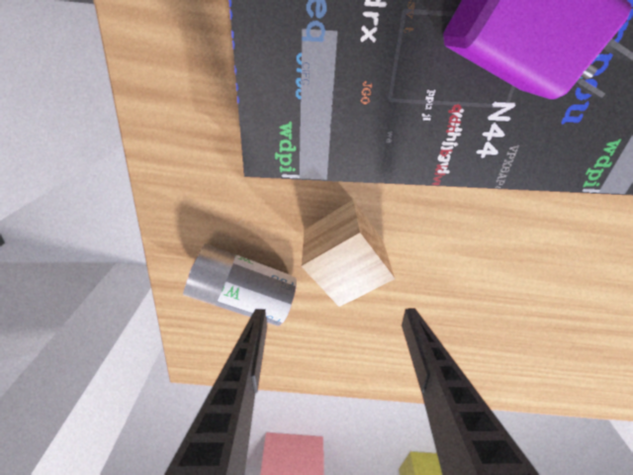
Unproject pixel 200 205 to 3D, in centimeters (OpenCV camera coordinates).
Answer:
(-6.8, -1.9, 18.6)

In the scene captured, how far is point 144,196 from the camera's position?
183mm

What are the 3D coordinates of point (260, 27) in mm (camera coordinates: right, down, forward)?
(-22, -81, 122)

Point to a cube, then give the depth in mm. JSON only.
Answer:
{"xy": [345, 254], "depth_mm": 161}

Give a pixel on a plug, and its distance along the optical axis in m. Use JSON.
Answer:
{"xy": [539, 41], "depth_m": 0.100}

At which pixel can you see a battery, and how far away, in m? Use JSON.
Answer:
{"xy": [239, 284], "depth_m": 0.182}

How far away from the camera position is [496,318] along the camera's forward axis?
23.7 centimetres

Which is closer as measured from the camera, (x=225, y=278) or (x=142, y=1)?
(x=142, y=1)

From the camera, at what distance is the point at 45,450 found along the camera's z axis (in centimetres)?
75.4

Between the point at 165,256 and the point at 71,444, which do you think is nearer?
the point at 165,256

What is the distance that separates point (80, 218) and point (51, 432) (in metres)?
0.735

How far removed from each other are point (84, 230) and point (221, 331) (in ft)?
4.228

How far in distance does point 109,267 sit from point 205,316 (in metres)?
1.352

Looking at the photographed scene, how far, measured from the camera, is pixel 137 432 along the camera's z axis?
212.1 cm

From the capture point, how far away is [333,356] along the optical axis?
264 mm

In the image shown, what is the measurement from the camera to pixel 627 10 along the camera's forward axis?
0.314 ft

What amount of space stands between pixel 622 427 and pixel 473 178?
1.864 meters

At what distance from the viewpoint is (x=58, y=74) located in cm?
53.4

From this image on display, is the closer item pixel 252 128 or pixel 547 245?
pixel 252 128

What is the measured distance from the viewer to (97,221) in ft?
3.960
